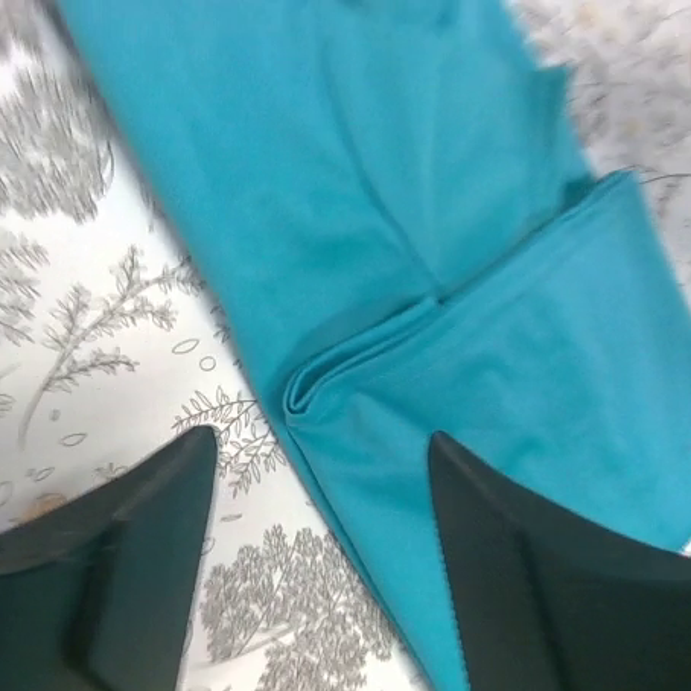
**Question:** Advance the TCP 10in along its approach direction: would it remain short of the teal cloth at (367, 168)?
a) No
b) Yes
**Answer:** a

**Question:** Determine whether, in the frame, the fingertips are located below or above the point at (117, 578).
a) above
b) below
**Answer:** a

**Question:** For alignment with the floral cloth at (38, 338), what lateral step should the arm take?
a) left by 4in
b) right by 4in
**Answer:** a

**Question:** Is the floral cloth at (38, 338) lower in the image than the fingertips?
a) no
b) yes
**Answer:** a

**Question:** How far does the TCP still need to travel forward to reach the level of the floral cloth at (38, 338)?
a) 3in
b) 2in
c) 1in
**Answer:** a

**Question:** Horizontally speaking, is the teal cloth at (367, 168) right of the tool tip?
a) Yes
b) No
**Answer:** a

